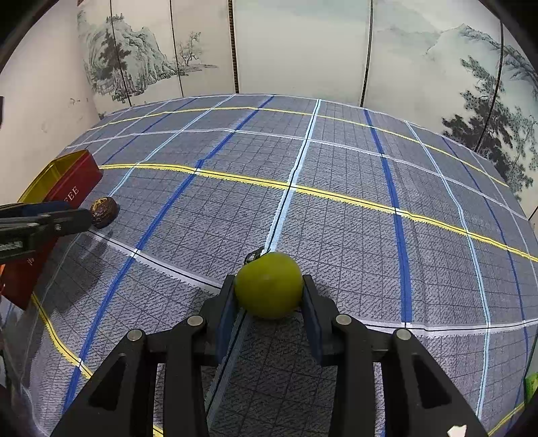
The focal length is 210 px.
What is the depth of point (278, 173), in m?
0.205
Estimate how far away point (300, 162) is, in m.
0.219
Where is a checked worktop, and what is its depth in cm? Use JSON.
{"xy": [336, 208], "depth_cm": 17.2}
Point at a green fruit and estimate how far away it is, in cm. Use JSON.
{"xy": [268, 284], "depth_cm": 9.8}
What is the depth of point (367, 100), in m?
0.592
